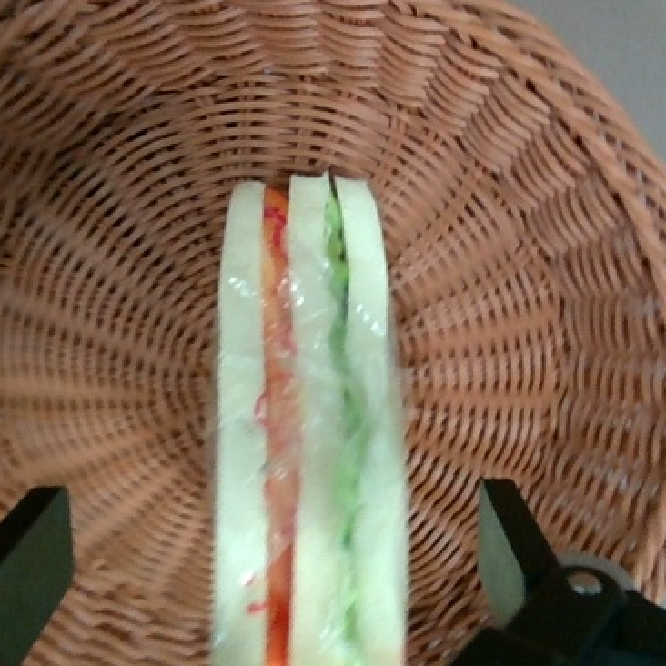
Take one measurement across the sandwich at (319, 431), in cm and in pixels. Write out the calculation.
Physical span ≈ 4.9 cm
Edges: (217, 431), (403, 431)
Span in the image = 403 - 217 = 186 px
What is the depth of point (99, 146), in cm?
25.1
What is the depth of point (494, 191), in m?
0.26
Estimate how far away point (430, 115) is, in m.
0.25
